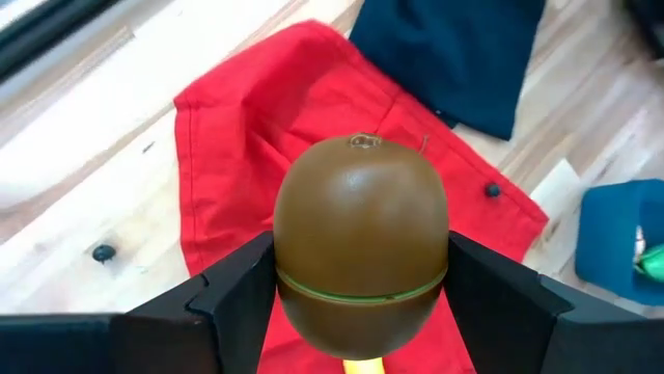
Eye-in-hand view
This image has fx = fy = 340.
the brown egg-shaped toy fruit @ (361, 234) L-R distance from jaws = 0.004m to the left
